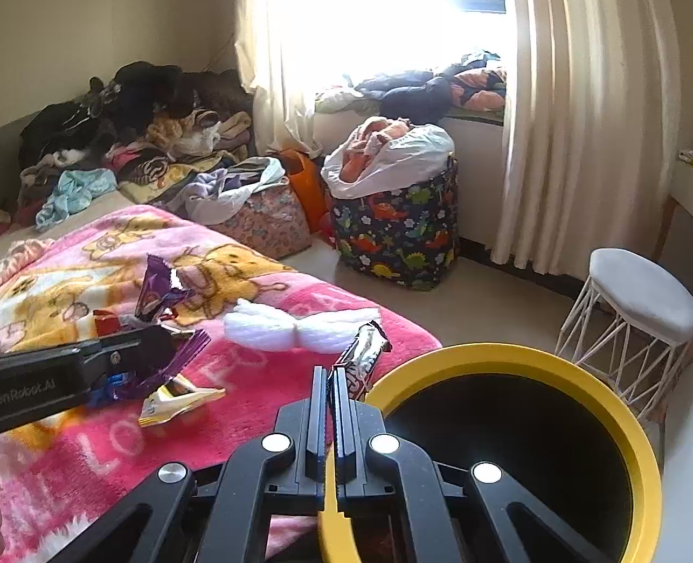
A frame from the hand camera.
### Tell me the distance between the camera and the point at (x=171, y=203). Measure in cm. Use a full sentence.
The point at (x=171, y=203) appears at a camera distance of 146.0 cm.

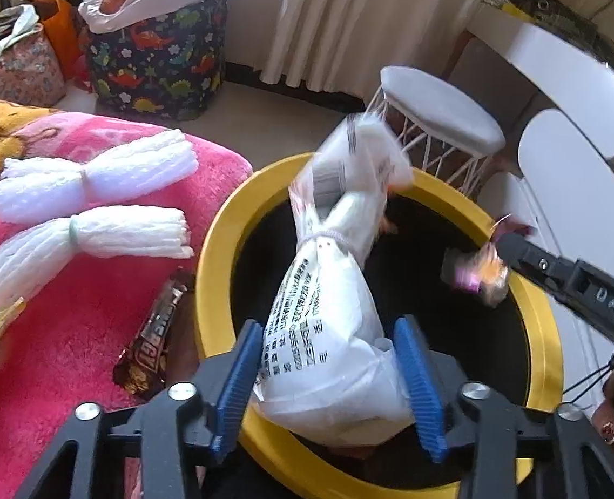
### Tell me the distance between the camera and the point at (x=171, y=381). Measure in cm. Use a full sentence.
The point at (x=171, y=381) appears at a camera distance of 15.8 cm.

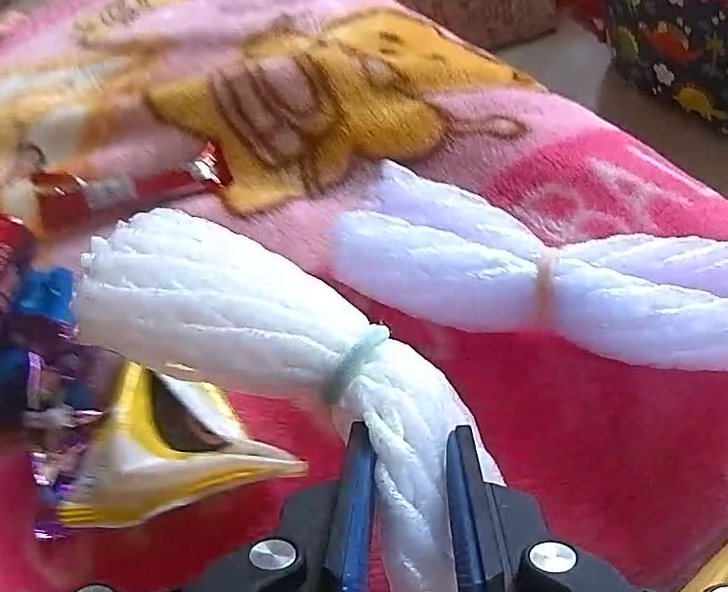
### Tell me the distance between the camera and the point at (x=574, y=193). Measure in cm. Use a full sentence.
The point at (x=574, y=193) appears at a camera distance of 23.2 cm.

